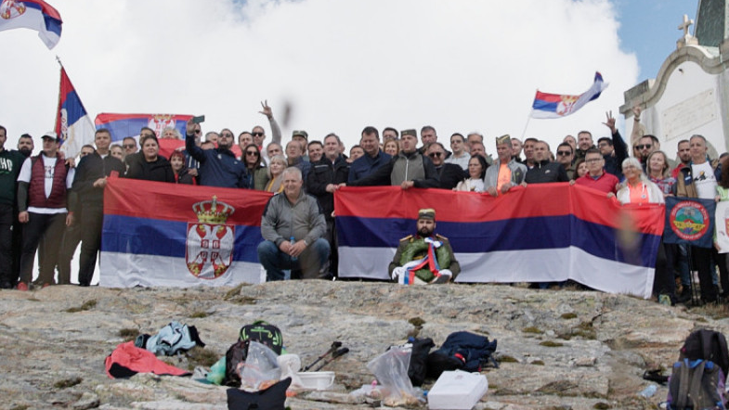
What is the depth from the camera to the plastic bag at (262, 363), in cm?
659.4
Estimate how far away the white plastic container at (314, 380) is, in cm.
693.8
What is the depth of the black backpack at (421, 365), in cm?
703.9
